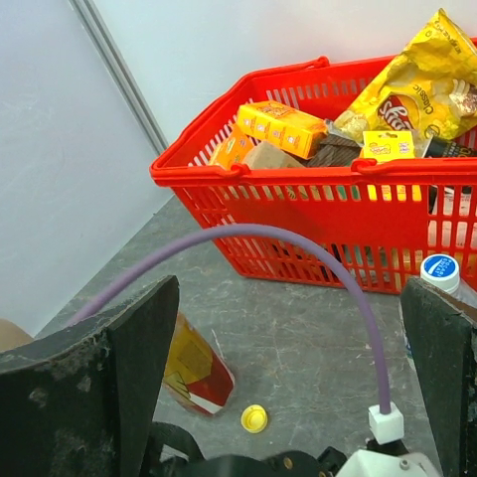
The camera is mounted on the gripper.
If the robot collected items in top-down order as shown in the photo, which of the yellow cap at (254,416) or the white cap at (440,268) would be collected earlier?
The white cap
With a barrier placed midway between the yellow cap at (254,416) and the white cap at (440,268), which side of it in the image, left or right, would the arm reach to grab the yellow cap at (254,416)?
Left
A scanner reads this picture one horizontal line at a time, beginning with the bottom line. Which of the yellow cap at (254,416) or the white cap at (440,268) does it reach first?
The yellow cap
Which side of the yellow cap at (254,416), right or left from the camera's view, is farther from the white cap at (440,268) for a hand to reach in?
Left
